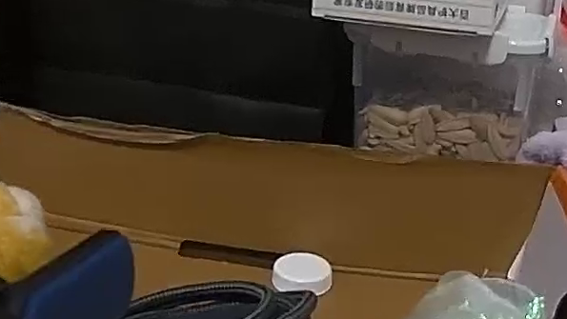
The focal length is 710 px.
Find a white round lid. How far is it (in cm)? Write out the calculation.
Location: (298, 270)
Opposite edges: (272, 269), (331, 276)
Size in the image = sqrt((331 - 272)^2 + (276 - 269)^2) = 59 px
True size: about 3.0 cm
Distance = focal length * true size / size in the image = 710 * 3.0 / 59 = 36.1 cm
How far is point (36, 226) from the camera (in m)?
0.22
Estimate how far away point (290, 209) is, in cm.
35.0
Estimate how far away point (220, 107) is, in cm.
44.8
